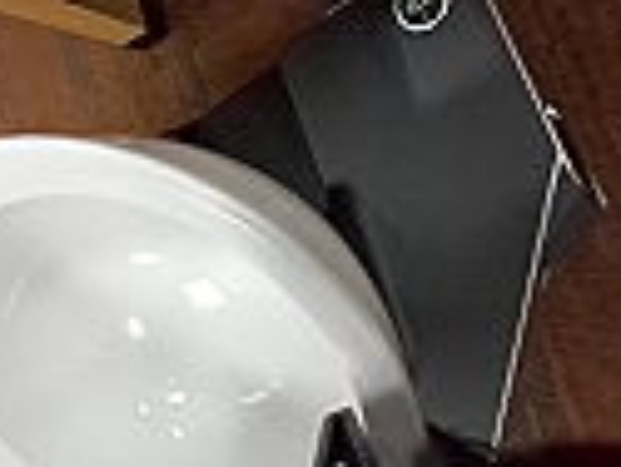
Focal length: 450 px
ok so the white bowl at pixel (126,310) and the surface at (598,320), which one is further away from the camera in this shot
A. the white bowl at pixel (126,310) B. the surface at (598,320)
B
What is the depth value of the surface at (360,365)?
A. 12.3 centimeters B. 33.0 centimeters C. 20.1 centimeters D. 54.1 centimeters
A
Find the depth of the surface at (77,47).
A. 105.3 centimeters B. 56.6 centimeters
A
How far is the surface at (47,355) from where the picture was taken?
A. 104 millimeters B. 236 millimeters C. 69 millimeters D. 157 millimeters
D
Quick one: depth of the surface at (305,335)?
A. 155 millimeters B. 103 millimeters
A
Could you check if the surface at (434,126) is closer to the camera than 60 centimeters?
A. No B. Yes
B
